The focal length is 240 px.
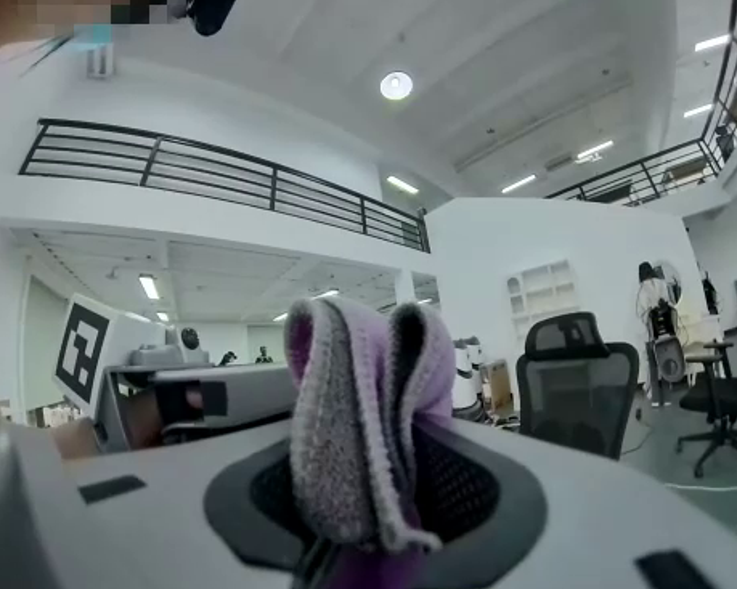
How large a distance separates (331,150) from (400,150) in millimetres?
1930

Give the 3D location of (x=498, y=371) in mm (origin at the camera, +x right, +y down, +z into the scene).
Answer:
(1813, 1086, 3032)

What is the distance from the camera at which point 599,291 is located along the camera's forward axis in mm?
2307

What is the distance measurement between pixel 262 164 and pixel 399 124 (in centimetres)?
393.1

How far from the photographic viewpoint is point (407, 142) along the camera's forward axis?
5246 millimetres

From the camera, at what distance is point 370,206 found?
4157 millimetres

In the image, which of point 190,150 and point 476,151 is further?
point 476,151

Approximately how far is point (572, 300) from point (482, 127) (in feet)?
16.673

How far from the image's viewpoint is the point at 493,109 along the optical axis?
4.554m

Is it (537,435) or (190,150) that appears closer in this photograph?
(537,435)

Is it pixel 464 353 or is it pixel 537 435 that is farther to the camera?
pixel 464 353

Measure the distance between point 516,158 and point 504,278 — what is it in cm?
514.9

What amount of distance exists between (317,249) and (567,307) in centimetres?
335.4

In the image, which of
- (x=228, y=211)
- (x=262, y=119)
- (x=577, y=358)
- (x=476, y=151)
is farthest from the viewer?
(x=476, y=151)

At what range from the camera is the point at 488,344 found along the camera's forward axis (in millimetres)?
3459

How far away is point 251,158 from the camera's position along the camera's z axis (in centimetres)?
275.0

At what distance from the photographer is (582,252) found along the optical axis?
2493mm

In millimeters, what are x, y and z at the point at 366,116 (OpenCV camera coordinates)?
(-77, -3797, 4500)

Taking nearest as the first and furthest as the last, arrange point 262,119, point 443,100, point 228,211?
point 228,211, point 262,119, point 443,100

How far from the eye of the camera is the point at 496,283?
3427mm

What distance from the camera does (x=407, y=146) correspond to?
17.224ft

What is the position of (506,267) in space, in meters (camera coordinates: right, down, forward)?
(2.075, -0.419, 3.312)

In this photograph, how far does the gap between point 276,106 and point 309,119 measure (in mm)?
617
